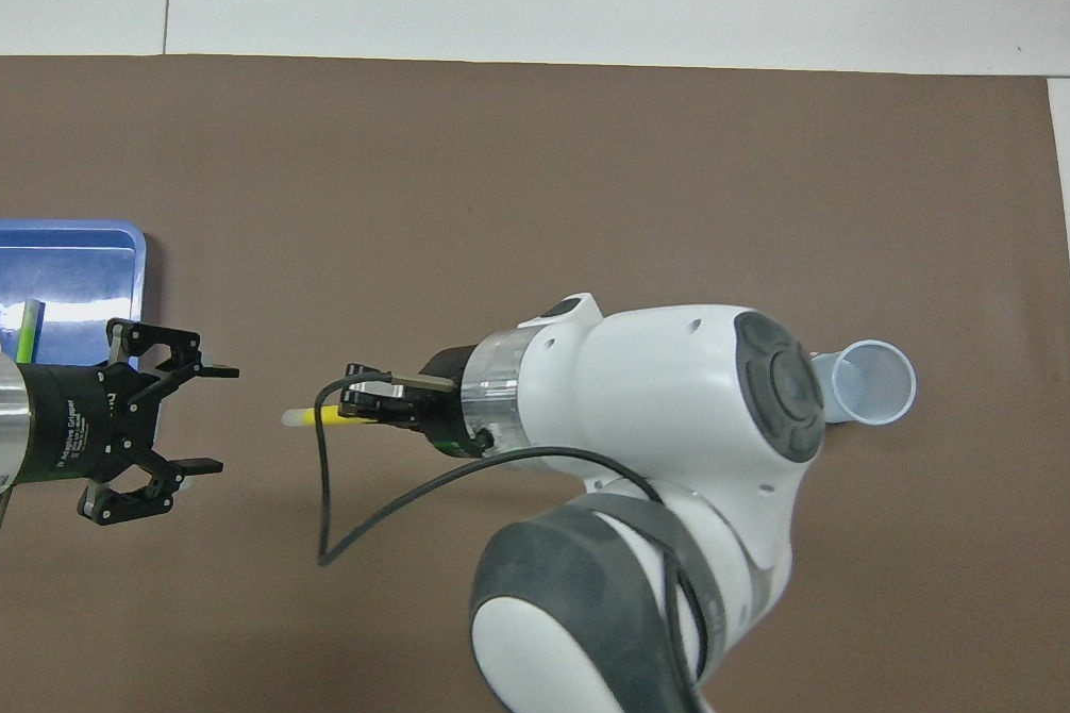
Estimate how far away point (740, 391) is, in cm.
31.1
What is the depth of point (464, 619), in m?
0.838
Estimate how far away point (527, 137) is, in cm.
92.5
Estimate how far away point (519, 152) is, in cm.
92.4
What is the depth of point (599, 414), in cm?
35.8
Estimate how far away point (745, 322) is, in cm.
32.9
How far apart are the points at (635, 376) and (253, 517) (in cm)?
63.2
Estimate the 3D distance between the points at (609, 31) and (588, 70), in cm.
6.1
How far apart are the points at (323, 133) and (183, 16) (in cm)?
23.9
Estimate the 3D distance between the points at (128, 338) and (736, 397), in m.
0.398
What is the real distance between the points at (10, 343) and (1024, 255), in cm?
123.7
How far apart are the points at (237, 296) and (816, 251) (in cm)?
71.2
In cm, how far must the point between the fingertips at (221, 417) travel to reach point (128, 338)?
11.7
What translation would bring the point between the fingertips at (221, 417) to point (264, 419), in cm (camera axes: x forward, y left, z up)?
27.0, 4.1, -3.0
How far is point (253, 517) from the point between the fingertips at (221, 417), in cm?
29.7
